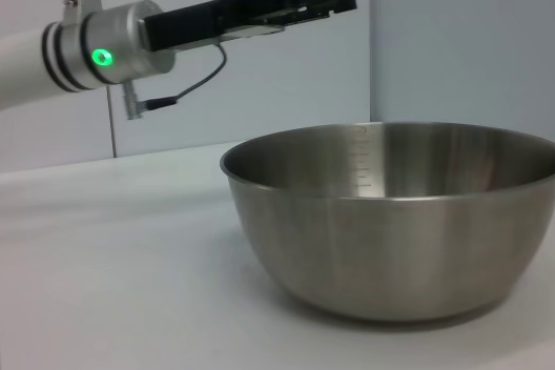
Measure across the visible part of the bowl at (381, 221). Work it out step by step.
Physical size ≈ 17.6 cm
Edges: (242, 222), (549, 222)
Size in the image = 549 − 242 = 307 px
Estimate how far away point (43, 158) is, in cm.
81.6
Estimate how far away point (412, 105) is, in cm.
93.3
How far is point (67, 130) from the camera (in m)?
0.82
